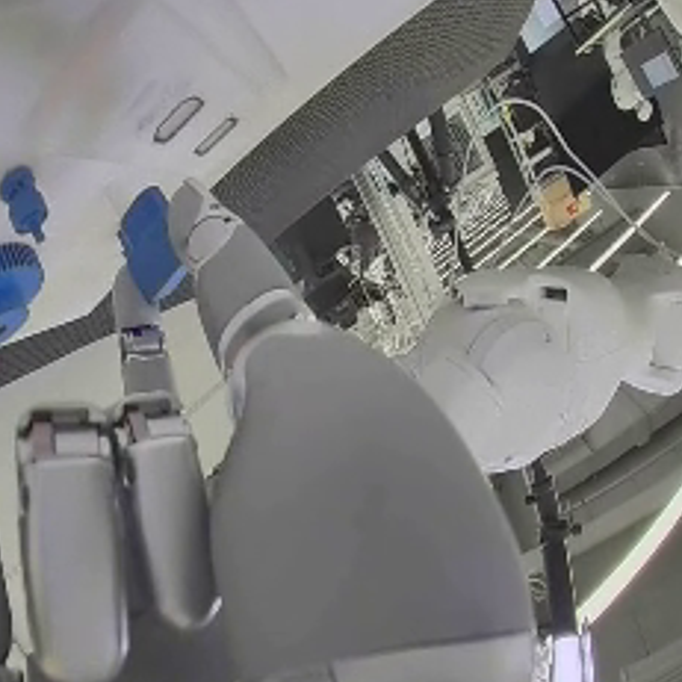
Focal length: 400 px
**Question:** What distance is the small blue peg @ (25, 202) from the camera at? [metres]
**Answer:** Approximately 0.104 metres.

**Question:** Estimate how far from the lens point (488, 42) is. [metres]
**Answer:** Approximately 0.415 metres.

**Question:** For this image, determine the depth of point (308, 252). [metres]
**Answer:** Approximately 1.714 metres.

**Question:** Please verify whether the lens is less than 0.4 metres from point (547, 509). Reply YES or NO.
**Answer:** NO.

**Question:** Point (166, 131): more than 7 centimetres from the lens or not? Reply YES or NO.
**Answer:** YES.

